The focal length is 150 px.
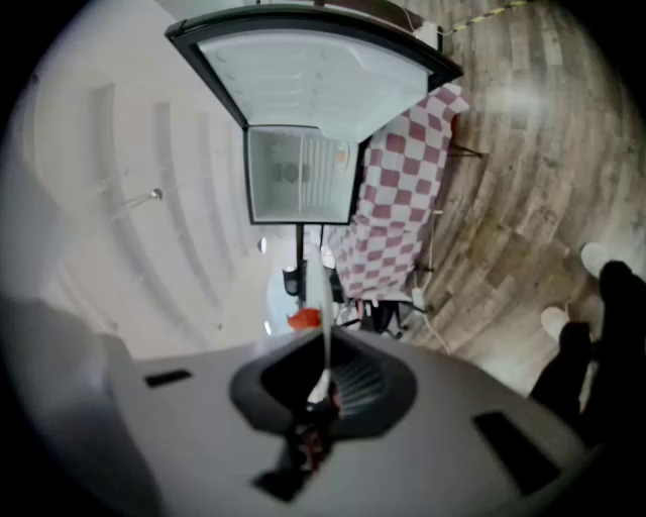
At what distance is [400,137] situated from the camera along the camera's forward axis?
416 mm

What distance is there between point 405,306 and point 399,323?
0.17 m

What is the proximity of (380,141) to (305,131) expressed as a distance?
0.28m

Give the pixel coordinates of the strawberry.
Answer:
(304, 320)

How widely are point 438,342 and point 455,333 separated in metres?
0.18

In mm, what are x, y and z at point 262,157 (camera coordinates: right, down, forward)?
(-292, -458, 606)

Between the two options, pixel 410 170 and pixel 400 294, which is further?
pixel 400 294

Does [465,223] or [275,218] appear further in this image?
[465,223]

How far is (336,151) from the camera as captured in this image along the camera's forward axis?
676mm

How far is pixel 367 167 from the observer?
53.4 cm

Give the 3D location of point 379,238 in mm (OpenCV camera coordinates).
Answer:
(236, -74, 653)

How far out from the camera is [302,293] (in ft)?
4.66

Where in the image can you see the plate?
(325, 318)

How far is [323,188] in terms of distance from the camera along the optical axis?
2.536 ft

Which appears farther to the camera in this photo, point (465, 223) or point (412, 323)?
point (412, 323)

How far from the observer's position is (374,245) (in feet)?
2.21

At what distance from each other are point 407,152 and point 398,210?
225 mm

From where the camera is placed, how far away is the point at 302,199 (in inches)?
31.07

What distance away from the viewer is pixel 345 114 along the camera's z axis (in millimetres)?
319
